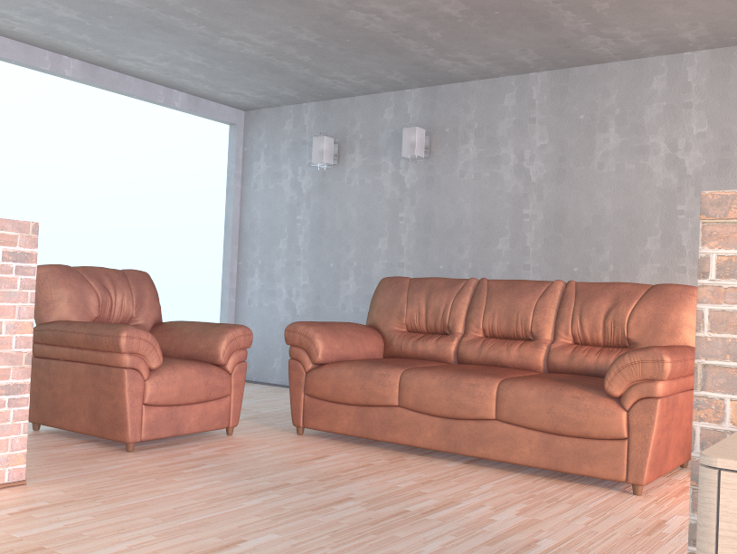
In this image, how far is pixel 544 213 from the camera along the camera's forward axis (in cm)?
566

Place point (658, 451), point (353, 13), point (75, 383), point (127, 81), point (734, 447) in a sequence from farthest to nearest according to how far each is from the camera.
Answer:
point (127, 81)
point (353, 13)
point (75, 383)
point (658, 451)
point (734, 447)

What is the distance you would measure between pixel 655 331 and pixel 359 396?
62.4 inches

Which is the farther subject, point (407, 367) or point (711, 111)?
point (711, 111)

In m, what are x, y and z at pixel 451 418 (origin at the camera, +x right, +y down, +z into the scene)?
(0.42, 0.72, 4.06)

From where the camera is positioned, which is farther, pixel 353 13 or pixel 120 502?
pixel 353 13

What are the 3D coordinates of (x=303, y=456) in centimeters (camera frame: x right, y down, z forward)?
(-33, 90, 402)

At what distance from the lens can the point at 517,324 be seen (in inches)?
182

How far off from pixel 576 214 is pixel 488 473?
7.68ft

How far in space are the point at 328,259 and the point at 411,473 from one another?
10.5ft

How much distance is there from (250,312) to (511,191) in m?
2.68

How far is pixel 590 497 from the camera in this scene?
346 centimetres

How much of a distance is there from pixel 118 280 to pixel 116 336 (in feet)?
3.02

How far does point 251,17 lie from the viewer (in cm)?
484

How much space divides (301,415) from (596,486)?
5.58ft

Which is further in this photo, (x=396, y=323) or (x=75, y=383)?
(x=396, y=323)

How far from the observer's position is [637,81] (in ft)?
17.5

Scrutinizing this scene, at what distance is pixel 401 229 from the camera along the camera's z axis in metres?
6.34

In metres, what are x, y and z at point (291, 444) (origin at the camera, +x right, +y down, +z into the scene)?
(-0.42, 0.91, 4.35)

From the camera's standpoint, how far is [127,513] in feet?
9.39

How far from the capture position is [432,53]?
17.8 feet

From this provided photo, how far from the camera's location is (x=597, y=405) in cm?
362

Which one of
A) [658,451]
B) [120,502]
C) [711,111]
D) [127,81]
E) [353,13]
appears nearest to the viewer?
[120,502]
